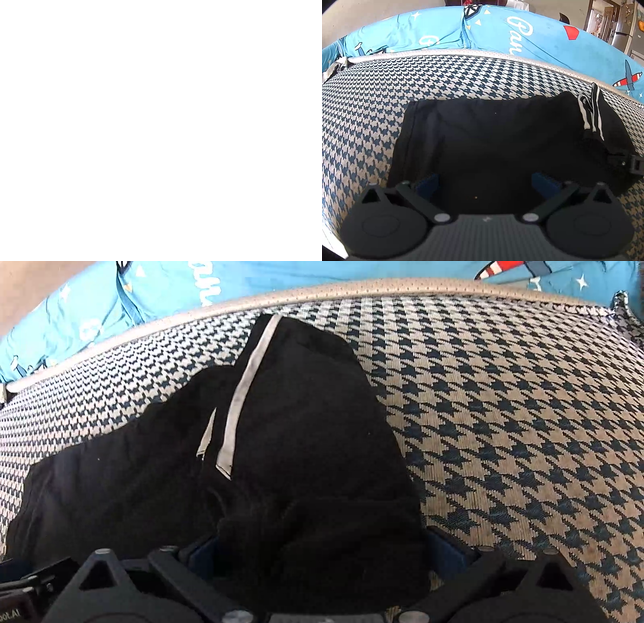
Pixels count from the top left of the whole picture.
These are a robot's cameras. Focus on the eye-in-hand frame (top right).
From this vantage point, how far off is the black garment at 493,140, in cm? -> About 19.5 cm
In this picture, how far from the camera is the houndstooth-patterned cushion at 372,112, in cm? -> About 22.8 cm
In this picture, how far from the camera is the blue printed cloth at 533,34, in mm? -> About 368 mm
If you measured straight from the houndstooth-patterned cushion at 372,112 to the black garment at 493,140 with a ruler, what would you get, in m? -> About 0.240 m
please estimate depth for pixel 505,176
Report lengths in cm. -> About 16.3 cm
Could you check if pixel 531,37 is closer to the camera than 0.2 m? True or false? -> False
